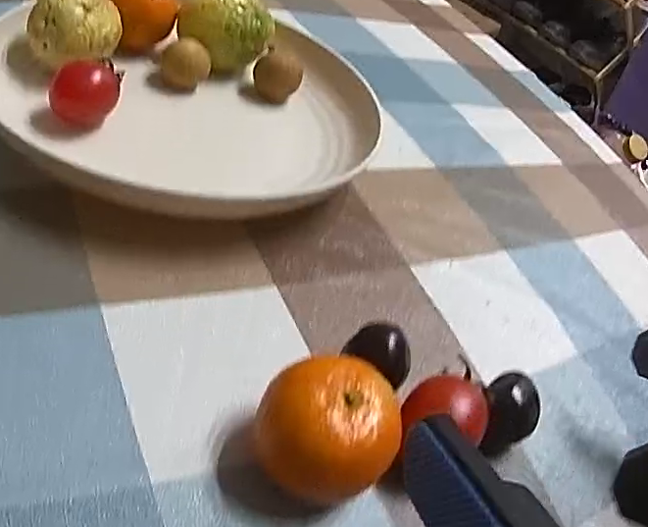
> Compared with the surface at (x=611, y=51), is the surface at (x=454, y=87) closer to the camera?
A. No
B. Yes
B
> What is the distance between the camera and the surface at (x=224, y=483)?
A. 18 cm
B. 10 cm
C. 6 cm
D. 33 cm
A
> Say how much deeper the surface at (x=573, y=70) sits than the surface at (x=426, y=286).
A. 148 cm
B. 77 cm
A
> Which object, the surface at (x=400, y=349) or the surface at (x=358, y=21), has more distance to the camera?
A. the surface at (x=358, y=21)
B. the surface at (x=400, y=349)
A
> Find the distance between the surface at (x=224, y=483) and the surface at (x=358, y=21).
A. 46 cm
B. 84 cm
A
